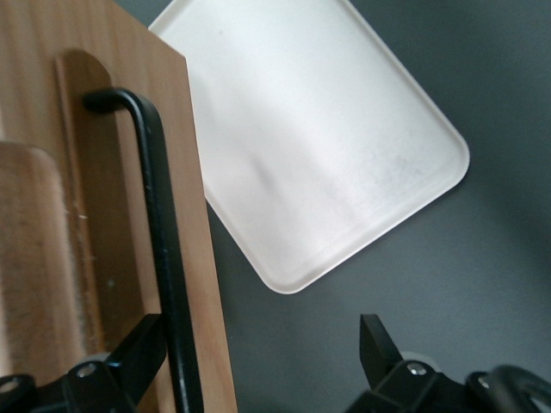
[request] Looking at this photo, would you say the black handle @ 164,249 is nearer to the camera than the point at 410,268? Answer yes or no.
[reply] yes
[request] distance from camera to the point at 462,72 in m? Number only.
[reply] 0.338
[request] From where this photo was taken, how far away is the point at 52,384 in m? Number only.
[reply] 0.098
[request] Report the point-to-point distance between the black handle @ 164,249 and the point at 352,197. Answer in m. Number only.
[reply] 0.274
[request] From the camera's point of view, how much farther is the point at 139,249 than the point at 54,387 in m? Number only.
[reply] 0.065
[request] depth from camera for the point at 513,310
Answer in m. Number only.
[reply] 0.338
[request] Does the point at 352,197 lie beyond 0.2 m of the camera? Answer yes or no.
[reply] yes
